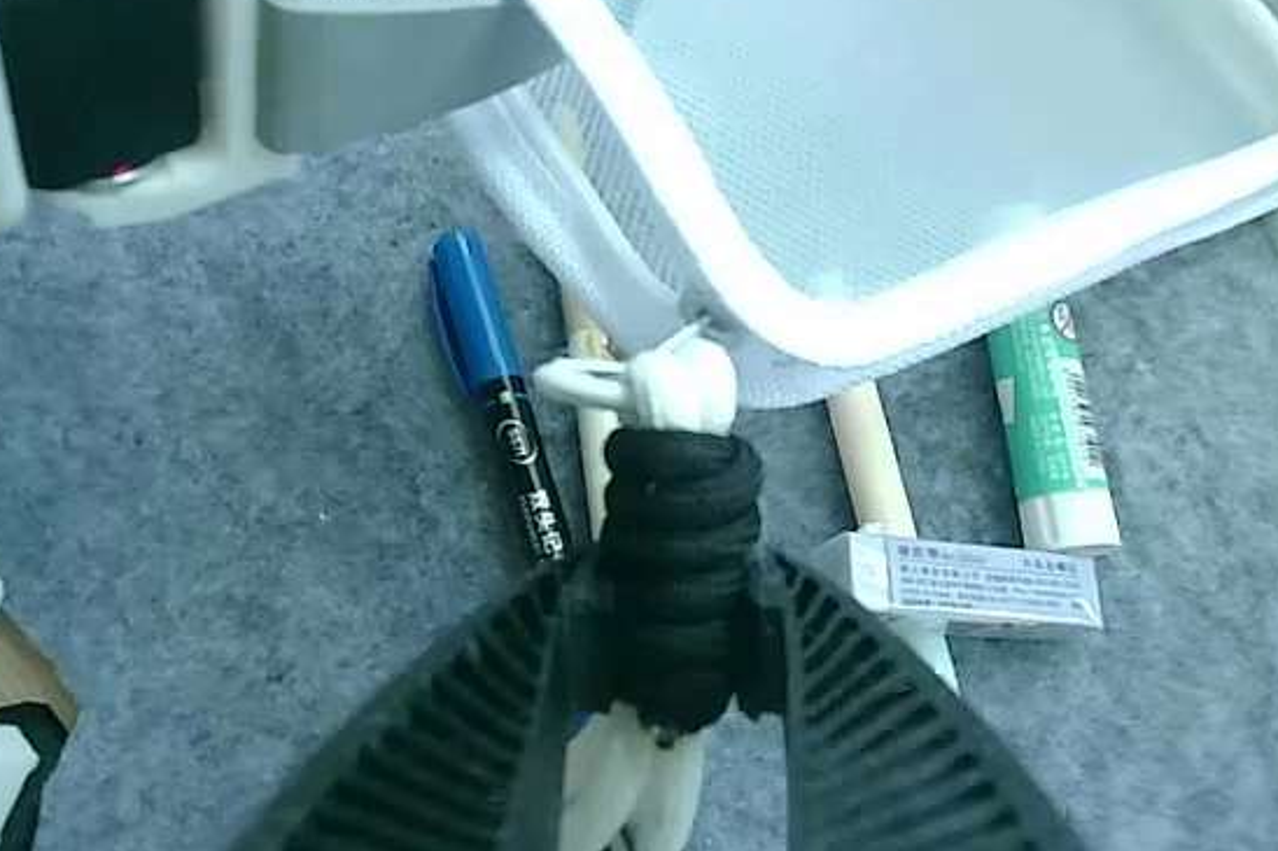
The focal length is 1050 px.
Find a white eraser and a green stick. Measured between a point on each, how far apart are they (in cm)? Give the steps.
White eraser: at (968, 584), depth ≈ 21.0 cm
Green stick: at (1048, 423), depth ≈ 22.9 cm
Difference in the image plane ≈ 3.8 cm
Depth difference = 22.9 - 21.0 = 1.9 cm
Total distance = √(difference in the image plane² + depth difference²) = √(3.8² + 1.9²) = 4.2 cm
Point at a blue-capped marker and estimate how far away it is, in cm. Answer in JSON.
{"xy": [495, 399], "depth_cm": 23.5}
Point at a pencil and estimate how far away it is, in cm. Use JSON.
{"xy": [868, 460], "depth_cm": 23.1}
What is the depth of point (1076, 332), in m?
0.255
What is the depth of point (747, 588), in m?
0.118
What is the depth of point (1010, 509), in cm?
24.1
